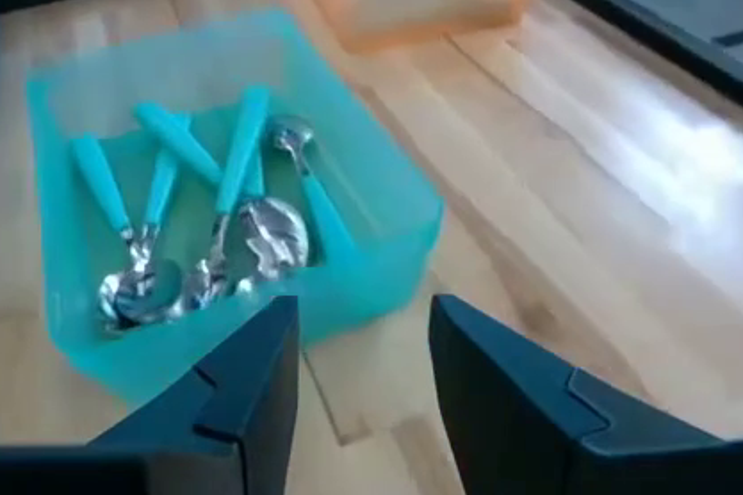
What's the fingertip-to-target distance if the target is the teal tray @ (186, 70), in cm?
Answer:
~36.7 centimeters
What's the fingertip-to-target distance if the target is the pale-handled utensil @ (138, 292), in cm?
Answer:
~22.4 centimeters
What's the fingertip-to-target distance if the target is the handle @ (157, 118), in cm?
Answer:
~34.3 centimeters
